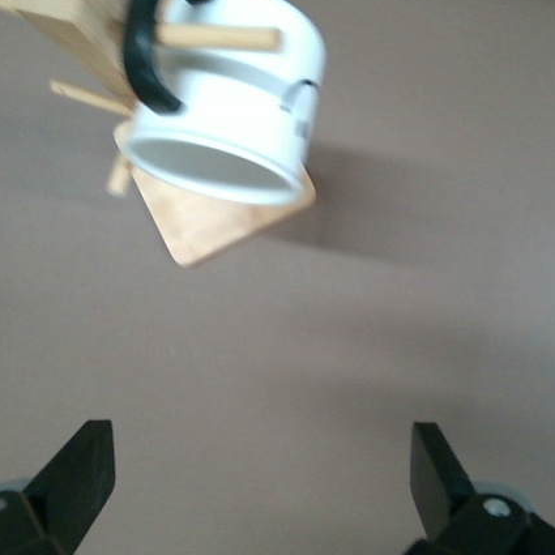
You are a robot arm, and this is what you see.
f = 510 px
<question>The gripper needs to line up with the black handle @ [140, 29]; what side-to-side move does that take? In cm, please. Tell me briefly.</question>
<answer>Measured sideways from the fingers, the position of the black handle @ [140, 29] is 5.1 cm left.</answer>
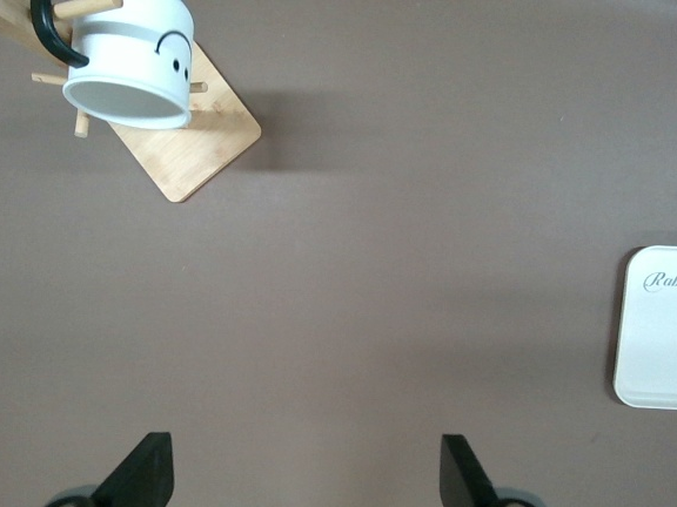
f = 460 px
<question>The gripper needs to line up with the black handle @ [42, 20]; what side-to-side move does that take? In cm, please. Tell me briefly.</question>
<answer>Measured sideways from the fingers, the position of the black handle @ [42, 20] is 18.1 cm left.</answer>
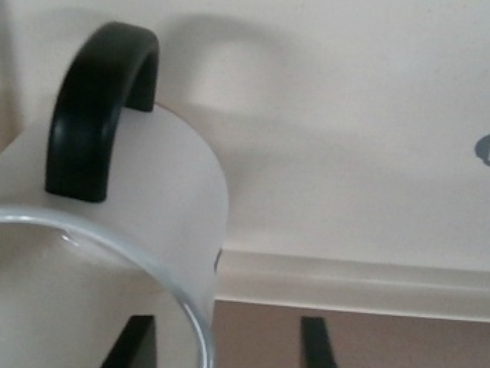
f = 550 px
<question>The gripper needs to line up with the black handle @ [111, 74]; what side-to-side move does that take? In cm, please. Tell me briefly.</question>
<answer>Measured sideways from the fingers, the position of the black handle @ [111, 74] is 2.7 cm left.</answer>
